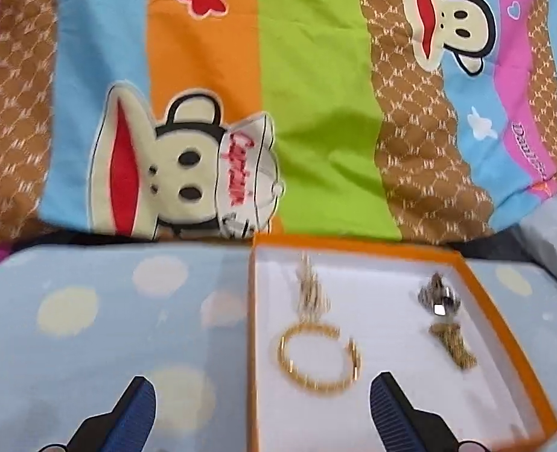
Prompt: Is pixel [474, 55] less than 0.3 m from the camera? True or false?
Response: false

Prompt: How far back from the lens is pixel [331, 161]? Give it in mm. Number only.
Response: 448

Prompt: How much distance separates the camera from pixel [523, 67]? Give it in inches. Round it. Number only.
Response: 22

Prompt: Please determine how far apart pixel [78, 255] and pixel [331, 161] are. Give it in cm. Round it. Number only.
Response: 30

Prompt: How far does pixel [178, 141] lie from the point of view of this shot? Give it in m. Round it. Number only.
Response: 0.37

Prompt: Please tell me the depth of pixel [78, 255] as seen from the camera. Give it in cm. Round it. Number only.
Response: 30

